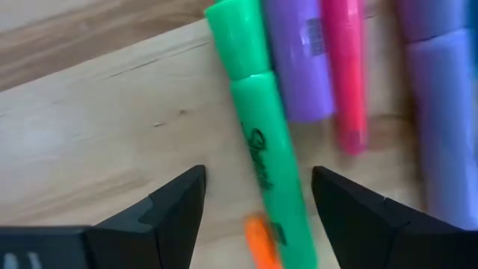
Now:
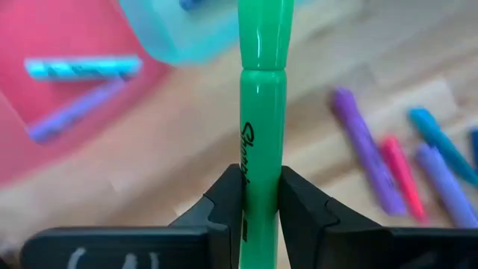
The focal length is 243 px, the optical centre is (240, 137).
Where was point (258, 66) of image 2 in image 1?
moved
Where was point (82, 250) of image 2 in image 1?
on the gripper
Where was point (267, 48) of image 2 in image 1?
moved
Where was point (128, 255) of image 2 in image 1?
on the gripper
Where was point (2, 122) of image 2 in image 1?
out of view
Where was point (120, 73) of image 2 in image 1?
out of view
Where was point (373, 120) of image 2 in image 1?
out of view
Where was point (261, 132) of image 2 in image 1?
moved
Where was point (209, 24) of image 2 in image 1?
out of view
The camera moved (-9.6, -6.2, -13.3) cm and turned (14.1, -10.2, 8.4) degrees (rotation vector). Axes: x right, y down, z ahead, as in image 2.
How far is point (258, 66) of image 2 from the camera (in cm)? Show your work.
Match in image 1: it moved, so can't triangulate
Depth by eye ≈ 8.1 cm
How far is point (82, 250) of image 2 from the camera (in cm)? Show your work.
Match in image 1: it moves with the camera, so can't triangulate
Depth by eye ≈ 3.5 cm
